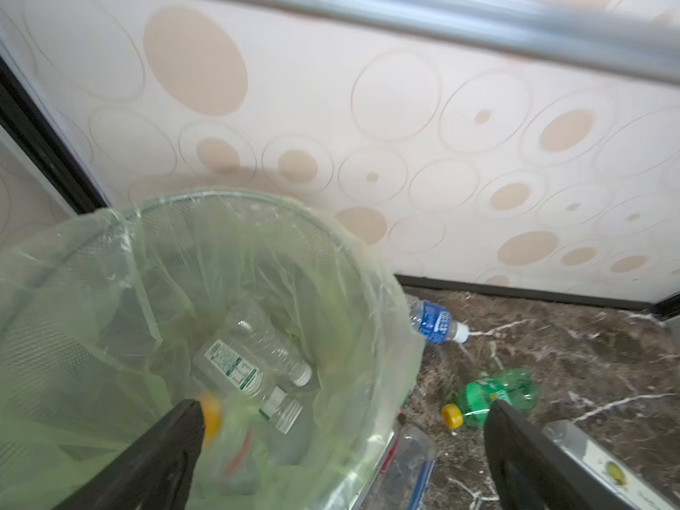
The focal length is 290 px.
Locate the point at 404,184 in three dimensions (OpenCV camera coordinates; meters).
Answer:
(0.101, -0.102, 0.441)

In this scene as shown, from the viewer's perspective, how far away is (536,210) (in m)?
0.47

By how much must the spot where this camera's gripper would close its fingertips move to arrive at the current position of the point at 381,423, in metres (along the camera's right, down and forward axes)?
(0.026, 0.050, 0.088)

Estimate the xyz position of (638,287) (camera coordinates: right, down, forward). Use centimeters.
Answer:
(67.0, 6.8, 63.1)

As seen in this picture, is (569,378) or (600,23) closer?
(600,23)

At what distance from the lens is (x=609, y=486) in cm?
38.9

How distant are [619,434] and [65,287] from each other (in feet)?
2.58

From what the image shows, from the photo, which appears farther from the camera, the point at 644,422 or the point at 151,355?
the point at 644,422

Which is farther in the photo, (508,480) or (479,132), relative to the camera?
(479,132)

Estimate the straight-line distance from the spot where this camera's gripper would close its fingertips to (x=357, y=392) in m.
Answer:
0.12

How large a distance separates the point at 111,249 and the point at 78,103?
24.0cm

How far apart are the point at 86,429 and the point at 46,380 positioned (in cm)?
4.9

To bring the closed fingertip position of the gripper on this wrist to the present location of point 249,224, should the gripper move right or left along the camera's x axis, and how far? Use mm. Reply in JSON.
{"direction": "left", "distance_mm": 92}

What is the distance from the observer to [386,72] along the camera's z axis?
316 millimetres

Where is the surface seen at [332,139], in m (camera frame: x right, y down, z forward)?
(-0.010, -0.145, 0.384)

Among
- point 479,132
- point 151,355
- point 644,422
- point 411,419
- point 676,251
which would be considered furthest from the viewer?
point 676,251

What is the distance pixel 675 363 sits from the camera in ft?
1.89

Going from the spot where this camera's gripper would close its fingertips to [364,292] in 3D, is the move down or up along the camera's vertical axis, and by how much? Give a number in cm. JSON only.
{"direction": "up", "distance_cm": 2.2}

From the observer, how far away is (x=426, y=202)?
47.0 cm

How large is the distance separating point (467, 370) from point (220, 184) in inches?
20.22

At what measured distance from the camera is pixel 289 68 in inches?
12.46

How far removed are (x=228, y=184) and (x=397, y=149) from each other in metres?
0.26

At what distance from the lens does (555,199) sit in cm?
45.2

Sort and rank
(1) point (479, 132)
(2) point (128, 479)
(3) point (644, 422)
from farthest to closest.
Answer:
(3) point (644, 422) → (1) point (479, 132) → (2) point (128, 479)

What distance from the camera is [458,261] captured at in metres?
0.59

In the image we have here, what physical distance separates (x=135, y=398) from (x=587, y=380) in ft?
2.35

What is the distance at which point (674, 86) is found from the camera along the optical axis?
12.28 inches
